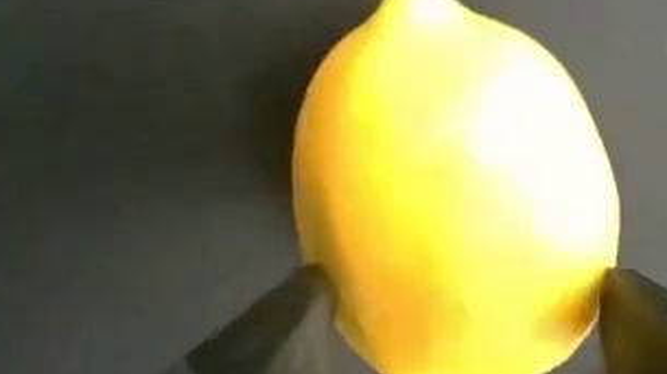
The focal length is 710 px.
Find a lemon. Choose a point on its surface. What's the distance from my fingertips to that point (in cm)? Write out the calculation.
Where the fingertips would meet: pixel (468, 297), depth ≈ 10.9 cm
Lemon: pixel (455, 219), depth ≈ 9.7 cm
Ahead = object depth − fingertip depth = 9.7 − 10.9 = -1.2 cm
Right of the fingertips ≈ -0.3 cm
Down from the fingertips ≈ -1.3 cm
Straight-line distance = √(ahead² + right² + down²) = √((-1.2)² + (-0.3)² + (-1.3)²) = 1.8 cm
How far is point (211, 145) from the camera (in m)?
0.123
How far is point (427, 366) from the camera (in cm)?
10.5
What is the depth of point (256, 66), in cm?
12.0
